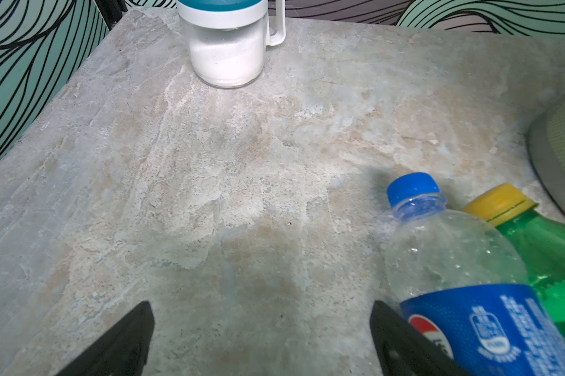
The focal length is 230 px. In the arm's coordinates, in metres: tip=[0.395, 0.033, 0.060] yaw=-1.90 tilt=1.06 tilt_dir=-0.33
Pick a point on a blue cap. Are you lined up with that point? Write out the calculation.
Blue cap: pixel (417, 184)
Going straight down, the gripper lands at: (260, 322)
Gap right in the image ≈ 0.103 m
Gap up in the image ≈ 0.069 m
Image right, in the arm's axes = (cos(yaw), sin(yaw)) = (cos(-1.90), sin(-1.90)) = (-0.323, -0.946)
Image up, in the arm's axes = (-sin(yaw), cos(yaw)) = (0.946, -0.323)
Move = gap right · image right + gap up · image up = 0.103 · (-0.323, -0.946) + 0.069 · (0.946, -0.323) = (0.032, -0.120) m
Target = tip + move = (0.395, 0.033) + (0.032, -0.120) = (0.427, -0.087) m
Length of the move = √(0.032² + (-0.120)²) = 0.124 m
Lined up (within 0.02 m)? 0.124 ≥ 0.02, so no
